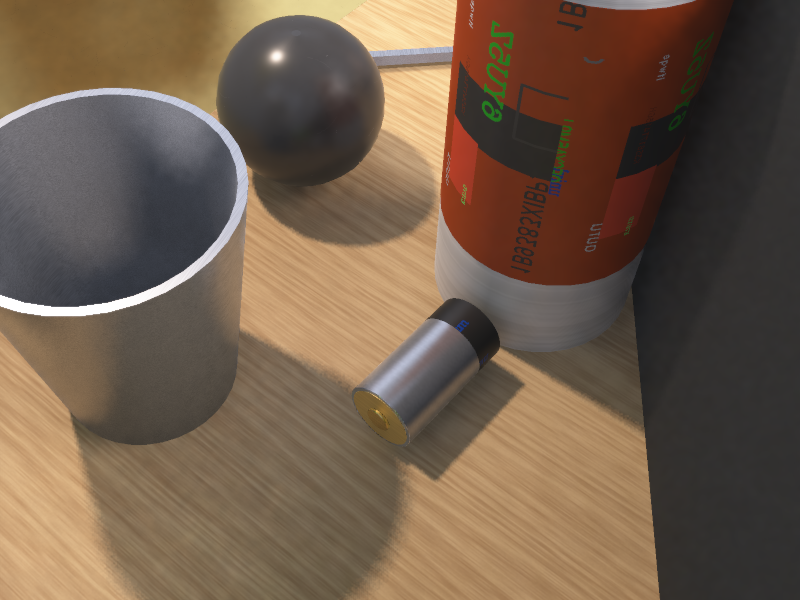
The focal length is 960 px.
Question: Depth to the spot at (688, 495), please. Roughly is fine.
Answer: 278 millimetres

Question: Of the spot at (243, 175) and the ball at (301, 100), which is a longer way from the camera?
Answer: the ball at (301, 100)

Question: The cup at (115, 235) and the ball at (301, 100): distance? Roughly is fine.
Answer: 82 millimetres

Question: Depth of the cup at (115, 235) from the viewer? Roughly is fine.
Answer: 334 millimetres

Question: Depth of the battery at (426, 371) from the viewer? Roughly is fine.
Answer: 319 millimetres

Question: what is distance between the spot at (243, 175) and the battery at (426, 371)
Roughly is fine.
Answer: 90 millimetres

